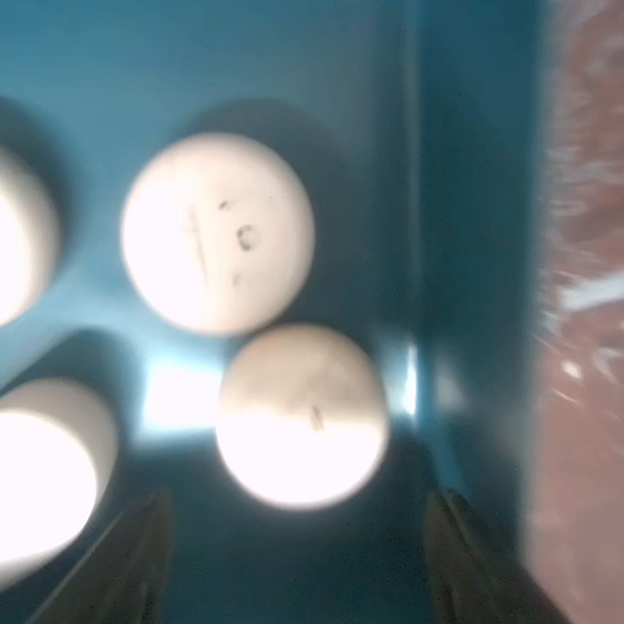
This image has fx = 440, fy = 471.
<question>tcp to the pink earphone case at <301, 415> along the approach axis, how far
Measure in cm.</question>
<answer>Approx. 2.6cm.</answer>
